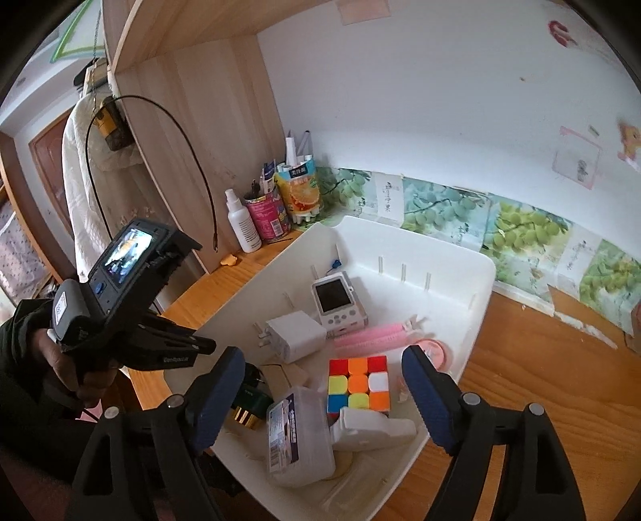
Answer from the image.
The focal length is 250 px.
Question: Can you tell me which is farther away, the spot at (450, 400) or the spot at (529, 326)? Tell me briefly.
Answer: The spot at (529, 326), by depth.

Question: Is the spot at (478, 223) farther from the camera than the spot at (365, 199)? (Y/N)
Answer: N

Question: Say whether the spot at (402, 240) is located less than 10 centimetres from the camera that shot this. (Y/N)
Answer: N

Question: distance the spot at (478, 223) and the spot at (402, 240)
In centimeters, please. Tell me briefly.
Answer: Looks like 16.4 centimetres.

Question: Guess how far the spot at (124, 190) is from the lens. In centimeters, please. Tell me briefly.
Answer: Approximately 32.5 centimetres.

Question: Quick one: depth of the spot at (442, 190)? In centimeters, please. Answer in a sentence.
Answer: The camera is 34.7 centimetres from the spot at (442, 190).

